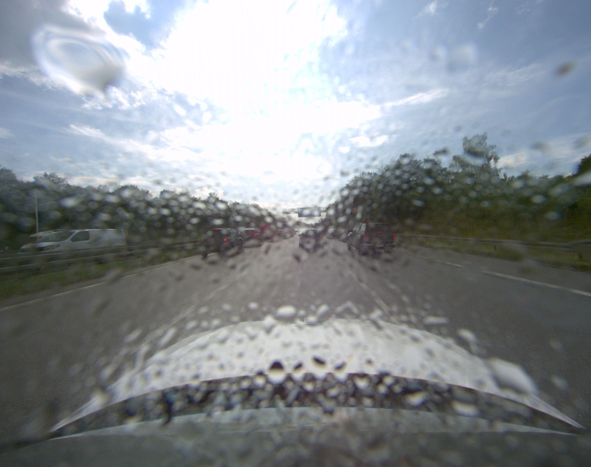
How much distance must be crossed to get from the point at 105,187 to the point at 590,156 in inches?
5206

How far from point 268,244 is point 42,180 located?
7890 cm

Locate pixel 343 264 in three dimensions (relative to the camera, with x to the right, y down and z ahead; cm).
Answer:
(204, 128, 1006)

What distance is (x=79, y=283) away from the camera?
7692 mm

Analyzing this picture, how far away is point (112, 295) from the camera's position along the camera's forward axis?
235 inches

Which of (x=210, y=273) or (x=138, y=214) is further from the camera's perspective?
(x=138, y=214)

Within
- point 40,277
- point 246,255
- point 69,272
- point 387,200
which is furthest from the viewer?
point 387,200

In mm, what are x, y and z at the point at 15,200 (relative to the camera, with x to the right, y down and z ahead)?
(-55831, -6576, 50789)

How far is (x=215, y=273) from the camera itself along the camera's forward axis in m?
8.91

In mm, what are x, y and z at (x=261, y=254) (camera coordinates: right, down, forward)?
(-2028, 1260, 14900)

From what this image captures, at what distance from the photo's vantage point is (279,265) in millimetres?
9777

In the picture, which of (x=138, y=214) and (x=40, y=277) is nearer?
(x=40, y=277)

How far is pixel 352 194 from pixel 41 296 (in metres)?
60.4

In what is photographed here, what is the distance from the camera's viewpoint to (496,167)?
46.1 metres

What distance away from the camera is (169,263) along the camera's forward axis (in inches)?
455

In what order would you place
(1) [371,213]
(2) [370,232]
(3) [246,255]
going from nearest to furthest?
(2) [370,232]
(3) [246,255]
(1) [371,213]

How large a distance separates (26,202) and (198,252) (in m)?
61.5

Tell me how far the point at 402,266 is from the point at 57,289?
10851mm

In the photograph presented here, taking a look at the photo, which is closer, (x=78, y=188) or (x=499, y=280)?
(x=499, y=280)

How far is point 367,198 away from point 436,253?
41790 millimetres

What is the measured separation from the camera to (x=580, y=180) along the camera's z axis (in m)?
50.8

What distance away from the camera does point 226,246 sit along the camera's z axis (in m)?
13.4

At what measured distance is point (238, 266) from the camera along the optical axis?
33.3 ft
